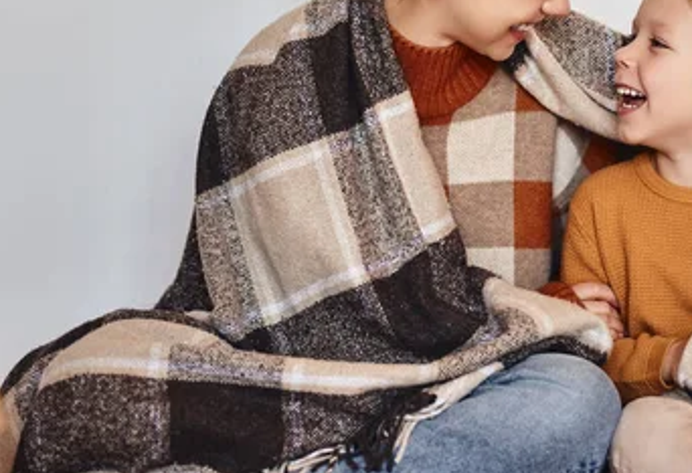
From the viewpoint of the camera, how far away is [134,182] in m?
2.16

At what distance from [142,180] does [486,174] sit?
1.79 ft

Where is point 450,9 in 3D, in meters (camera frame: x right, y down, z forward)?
(0.12, -0.26, 1.77)

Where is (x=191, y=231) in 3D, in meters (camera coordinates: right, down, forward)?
(-0.19, -0.01, 1.87)

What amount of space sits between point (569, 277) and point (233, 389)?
470mm

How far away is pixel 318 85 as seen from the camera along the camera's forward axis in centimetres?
177

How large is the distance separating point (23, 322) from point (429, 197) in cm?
72

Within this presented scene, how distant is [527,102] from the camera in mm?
1882

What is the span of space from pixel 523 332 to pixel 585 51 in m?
0.40

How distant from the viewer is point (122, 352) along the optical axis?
1.61 meters

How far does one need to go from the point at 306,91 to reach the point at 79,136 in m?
0.51

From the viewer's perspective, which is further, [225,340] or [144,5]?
[144,5]

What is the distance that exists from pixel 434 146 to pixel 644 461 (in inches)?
19.1

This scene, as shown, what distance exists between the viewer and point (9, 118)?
2159 millimetres

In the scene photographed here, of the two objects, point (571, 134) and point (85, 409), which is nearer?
point (85, 409)

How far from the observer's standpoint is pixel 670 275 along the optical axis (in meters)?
1.79

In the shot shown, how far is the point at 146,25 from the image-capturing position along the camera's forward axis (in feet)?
7.02

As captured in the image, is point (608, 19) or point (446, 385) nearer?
point (446, 385)

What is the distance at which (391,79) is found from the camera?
176 cm

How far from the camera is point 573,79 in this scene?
1.83 metres

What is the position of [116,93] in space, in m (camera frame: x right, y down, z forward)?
(-0.32, -0.20, 2.15)
